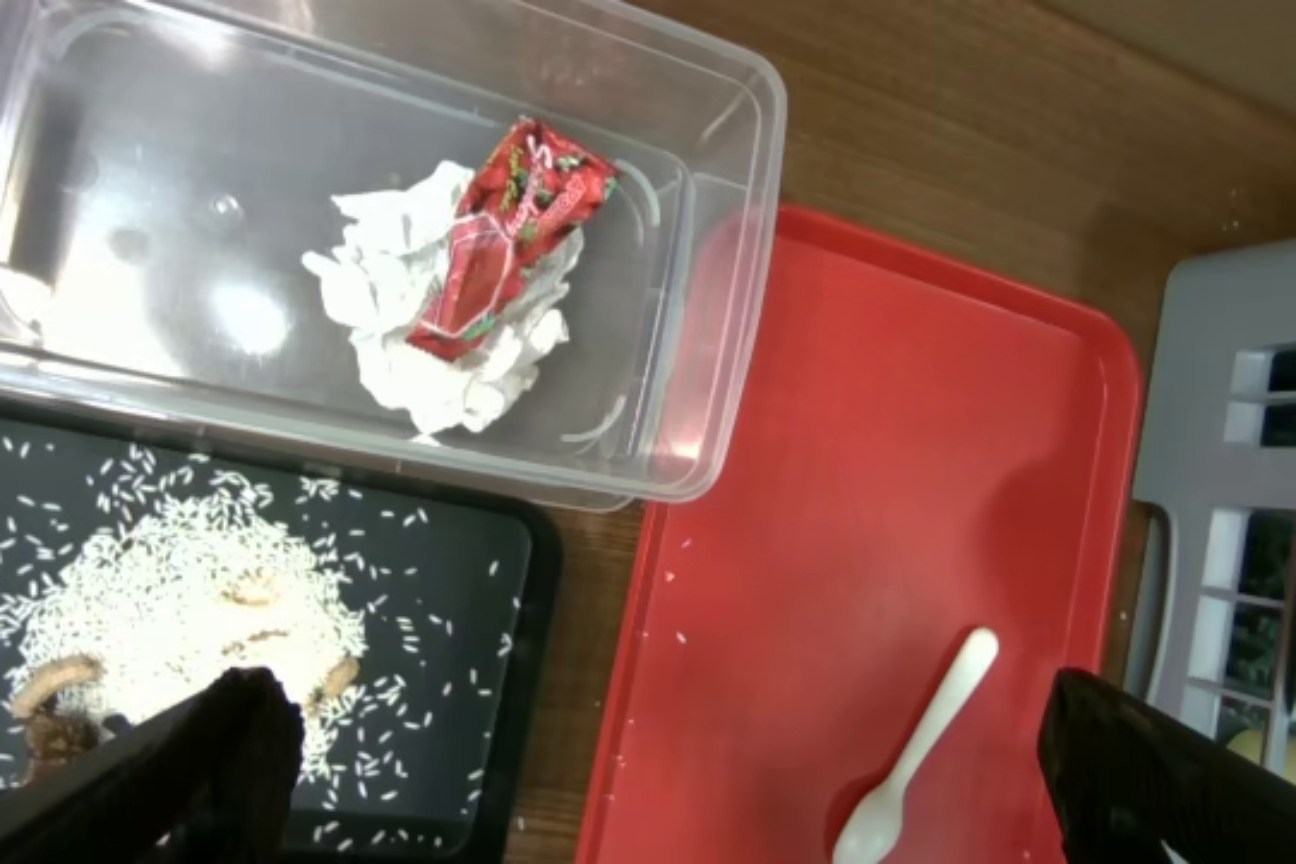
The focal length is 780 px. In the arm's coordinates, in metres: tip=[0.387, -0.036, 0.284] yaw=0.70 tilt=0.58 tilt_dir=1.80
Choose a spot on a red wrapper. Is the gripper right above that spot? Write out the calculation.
Red wrapper: at (538, 190)
Where the gripper would land: (491, 536)
Error right in the image ~ 0.016 m
Error up in the image ~ 0.162 m
Image right, in the arm's axes = (cos(yaw), sin(yaw)) = (cos(0.70), sin(0.70)) = (0.765, 0.644)
Image up, in the arm's axes = (-sin(yaw), cos(yaw)) = (-0.644, 0.765)
Move = error right * image right + error up * image up = 0.016 * (0.765, 0.644) + 0.162 * (-0.644, 0.765) = (-0.092, 0.134) m
Goal = tip + move = (0.387, -0.036) + (-0.092, 0.134) = (0.295, 0.098) m
Length of the move = sqrt((-0.092)**2 + 0.134**2) = 0.163 m
Lined up (within 0.02 m)? 0.163 >= 0.02, so no
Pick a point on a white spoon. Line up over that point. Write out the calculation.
White spoon: at (874, 826)
Where the gripper would land: (491, 536)
Error right in the image ~ 0.207 m
Error up in the image ~ -0.160 m
Image right, in the arm's axes = (cos(yaw), sin(yaw)) = (cos(0.70), sin(0.70)) = (0.765, 0.644)
Image up, in the arm's axes = (-sin(yaw), cos(yaw)) = (-0.644, 0.765)
Move = error right * image right + error up * image up = 0.207 * (0.765, 0.644) + (-0.160) * (-0.644, 0.765) = (0.261, 0.011) m
Goal = tip + move = (0.387, -0.036) + (0.261, 0.011) = (0.648, -0.025) m
Length of the move = sqrt(0.261**2 + 0.011**2) = 0.261 m
Lined up before the move (within 0.02 m)? 0.261 >= 0.02, so no
